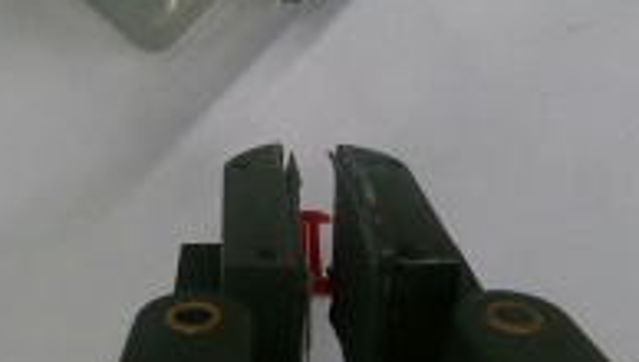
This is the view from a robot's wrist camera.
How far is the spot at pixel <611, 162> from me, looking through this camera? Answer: 0.147 metres
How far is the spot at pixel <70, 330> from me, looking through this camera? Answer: 0.117 metres
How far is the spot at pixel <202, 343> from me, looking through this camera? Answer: 0.066 metres
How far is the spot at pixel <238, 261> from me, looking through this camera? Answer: 0.076 metres
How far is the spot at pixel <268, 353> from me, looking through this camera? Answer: 0.076 metres
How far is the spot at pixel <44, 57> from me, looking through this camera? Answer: 0.124 metres
